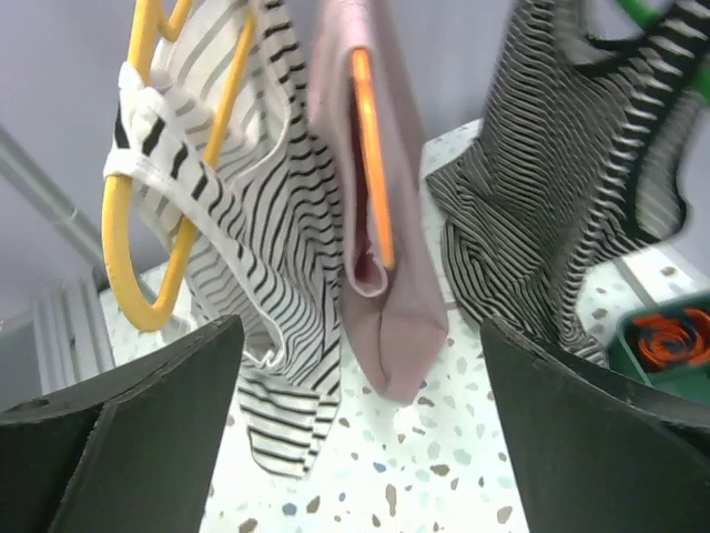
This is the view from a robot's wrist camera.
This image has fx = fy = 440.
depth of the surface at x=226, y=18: 29 cm
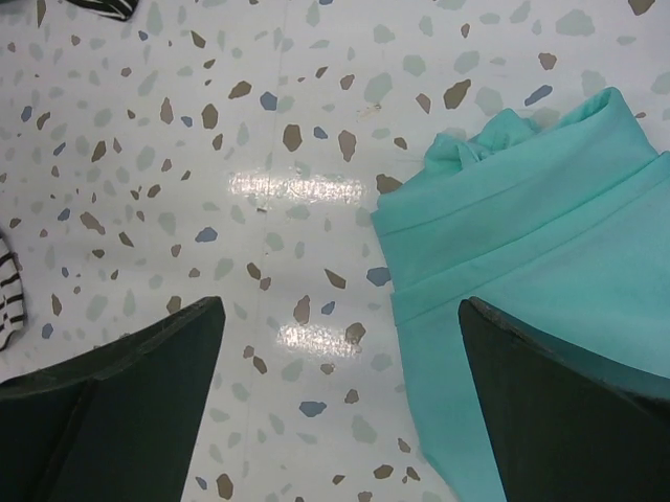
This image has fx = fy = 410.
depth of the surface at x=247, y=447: 29 cm
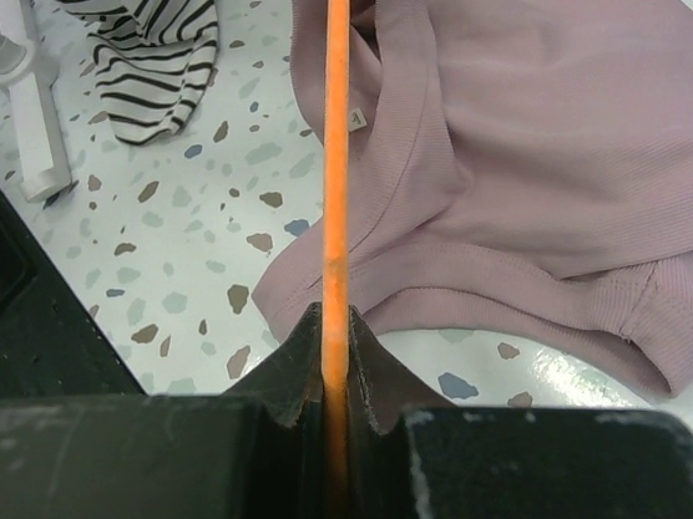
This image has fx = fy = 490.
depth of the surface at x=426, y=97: 25 cm
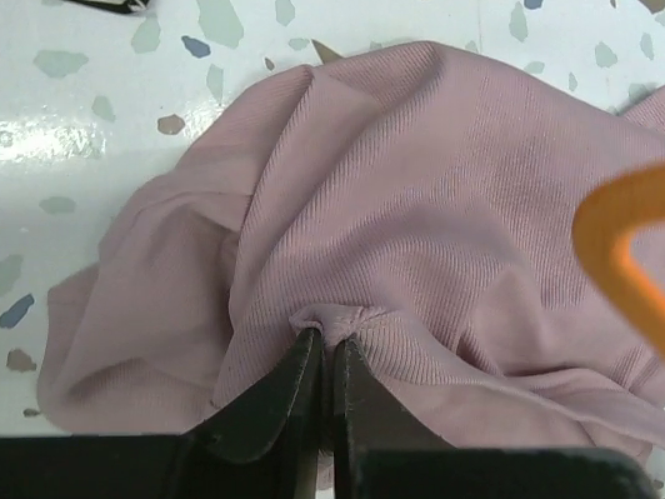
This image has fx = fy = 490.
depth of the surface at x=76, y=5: 18 cm
